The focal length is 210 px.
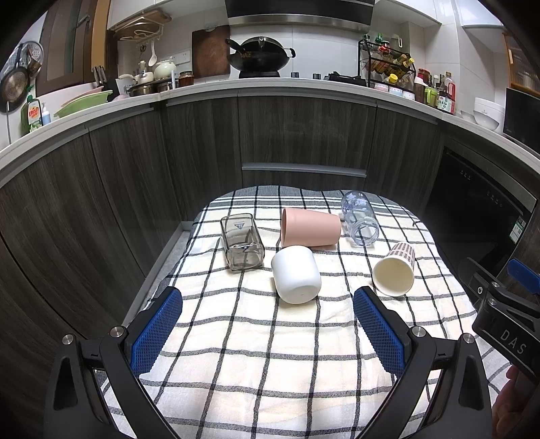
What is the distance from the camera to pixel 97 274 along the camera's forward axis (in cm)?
49.7

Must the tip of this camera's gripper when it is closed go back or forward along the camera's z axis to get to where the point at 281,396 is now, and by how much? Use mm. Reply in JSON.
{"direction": "forward", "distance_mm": 50}

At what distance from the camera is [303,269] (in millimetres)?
272

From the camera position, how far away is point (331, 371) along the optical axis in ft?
0.67

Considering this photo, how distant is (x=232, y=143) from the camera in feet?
2.79

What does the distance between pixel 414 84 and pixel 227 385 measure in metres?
1.52

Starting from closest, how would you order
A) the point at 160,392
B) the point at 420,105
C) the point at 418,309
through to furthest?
the point at 160,392, the point at 418,309, the point at 420,105

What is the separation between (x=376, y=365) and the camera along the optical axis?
0.20 metres

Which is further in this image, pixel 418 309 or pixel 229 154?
pixel 229 154

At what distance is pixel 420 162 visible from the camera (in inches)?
30.50

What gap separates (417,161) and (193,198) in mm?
1165

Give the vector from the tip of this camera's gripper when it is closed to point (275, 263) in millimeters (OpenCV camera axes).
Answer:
(11, 15, 166)

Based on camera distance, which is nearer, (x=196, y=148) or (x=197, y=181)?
(x=196, y=148)

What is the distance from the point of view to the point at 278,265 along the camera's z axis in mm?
289

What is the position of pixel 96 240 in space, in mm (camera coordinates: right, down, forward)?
(-550, 37, 497)

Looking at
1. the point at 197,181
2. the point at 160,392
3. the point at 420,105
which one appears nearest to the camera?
the point at 160,392

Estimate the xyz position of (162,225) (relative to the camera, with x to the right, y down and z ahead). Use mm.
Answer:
(-516, -19, 927)

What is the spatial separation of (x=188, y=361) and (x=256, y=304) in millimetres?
131

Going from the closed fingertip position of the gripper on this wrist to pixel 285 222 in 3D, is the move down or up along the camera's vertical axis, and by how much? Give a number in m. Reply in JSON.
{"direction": "up", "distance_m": 0.048}

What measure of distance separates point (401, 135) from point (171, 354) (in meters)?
1.07

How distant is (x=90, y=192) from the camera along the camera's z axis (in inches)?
18.13

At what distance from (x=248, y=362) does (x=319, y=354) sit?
0.296 ft

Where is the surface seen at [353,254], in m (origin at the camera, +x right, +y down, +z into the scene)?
(0.167, 0.049, 0.376)

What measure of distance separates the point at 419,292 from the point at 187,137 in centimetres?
100.0

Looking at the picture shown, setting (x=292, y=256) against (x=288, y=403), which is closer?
(x=288, y=403)

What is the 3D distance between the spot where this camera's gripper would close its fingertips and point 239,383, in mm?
163

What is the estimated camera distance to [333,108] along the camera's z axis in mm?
715
